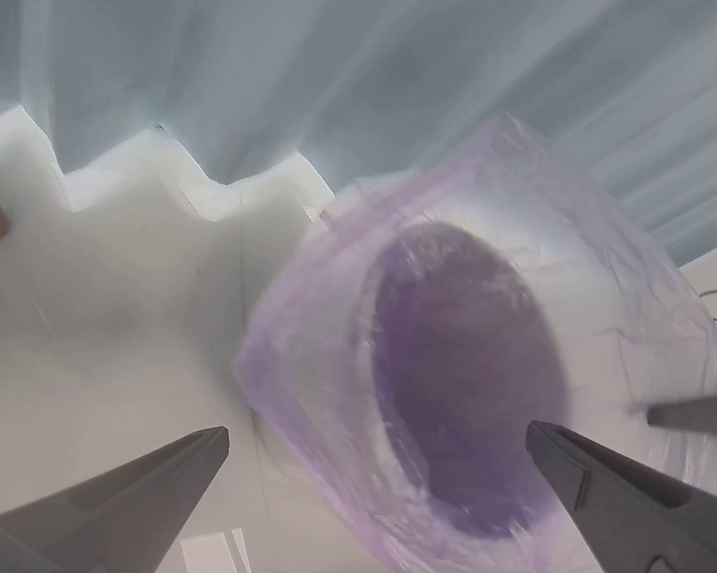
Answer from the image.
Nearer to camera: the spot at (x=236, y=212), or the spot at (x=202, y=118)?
The spot at (x=202, y=118)
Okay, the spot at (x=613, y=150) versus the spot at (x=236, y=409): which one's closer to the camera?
The spot at (x=236, y=409)
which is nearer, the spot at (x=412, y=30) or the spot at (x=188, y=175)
The spot at (x=412, y=30)
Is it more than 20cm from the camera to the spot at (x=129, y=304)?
Yes
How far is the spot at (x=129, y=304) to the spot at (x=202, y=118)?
22cm
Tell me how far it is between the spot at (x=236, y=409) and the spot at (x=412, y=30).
46cm
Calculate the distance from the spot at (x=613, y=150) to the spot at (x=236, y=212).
66cm
